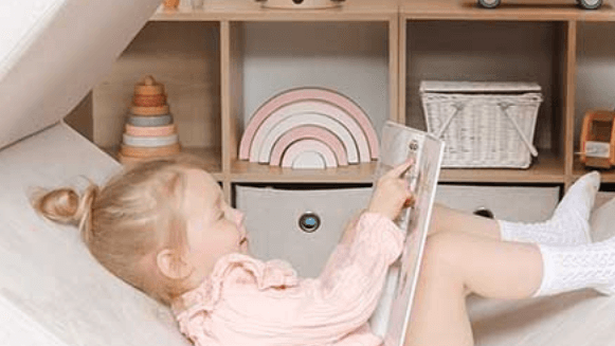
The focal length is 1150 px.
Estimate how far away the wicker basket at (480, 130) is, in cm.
259.2
